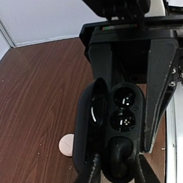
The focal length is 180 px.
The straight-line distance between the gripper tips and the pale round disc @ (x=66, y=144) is 274 mm.
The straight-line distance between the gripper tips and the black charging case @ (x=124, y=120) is 26 mm.
